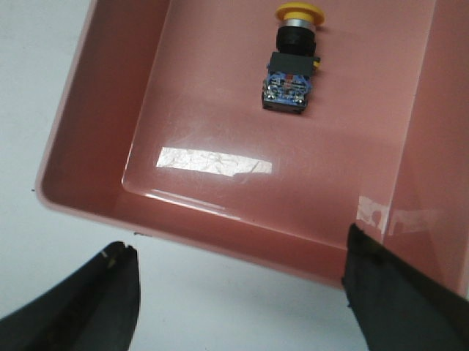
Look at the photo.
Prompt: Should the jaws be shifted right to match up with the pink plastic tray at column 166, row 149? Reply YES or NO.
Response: NO

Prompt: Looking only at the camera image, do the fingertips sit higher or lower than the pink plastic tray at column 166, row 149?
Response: Lower

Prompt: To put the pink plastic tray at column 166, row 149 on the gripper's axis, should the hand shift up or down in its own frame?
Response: Down

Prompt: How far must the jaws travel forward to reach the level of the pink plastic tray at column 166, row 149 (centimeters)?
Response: About 18.7 cm

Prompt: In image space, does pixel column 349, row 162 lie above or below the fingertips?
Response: Above

